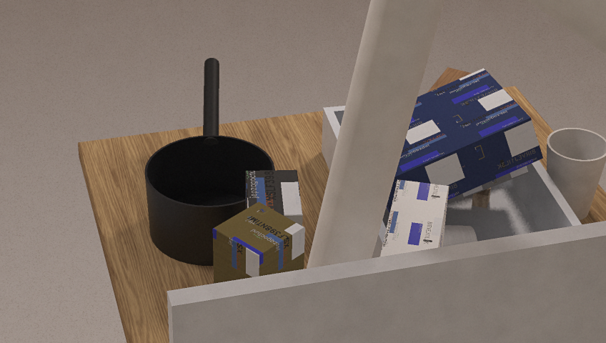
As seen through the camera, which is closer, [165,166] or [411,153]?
[411,153]

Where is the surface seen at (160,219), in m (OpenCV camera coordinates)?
(-0.183, 0.061, 1.629)

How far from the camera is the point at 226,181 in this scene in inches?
69.28

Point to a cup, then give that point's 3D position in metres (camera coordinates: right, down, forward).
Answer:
[576,172], at (0.364, 0.001, 1.685)

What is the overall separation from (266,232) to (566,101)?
245.5cm

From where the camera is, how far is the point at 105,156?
72.84 inches

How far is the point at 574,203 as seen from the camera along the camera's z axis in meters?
1.720

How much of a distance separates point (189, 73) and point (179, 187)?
6.674ft

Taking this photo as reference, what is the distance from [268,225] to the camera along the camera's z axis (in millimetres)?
1374

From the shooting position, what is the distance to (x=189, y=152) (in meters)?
1.730

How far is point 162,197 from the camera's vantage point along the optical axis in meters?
1.603

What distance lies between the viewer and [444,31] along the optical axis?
157.97 inches

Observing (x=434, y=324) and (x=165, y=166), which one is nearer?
(x=434, y=324)

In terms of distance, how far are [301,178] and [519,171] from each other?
1.046ft

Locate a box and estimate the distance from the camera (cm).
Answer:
(466, 136), 159.4 cm

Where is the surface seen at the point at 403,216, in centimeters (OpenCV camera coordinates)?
(10.8, 4.8, 136.7)

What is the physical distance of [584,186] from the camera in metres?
1.702

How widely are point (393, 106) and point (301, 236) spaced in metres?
0.354

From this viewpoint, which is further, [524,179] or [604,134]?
[604,134]
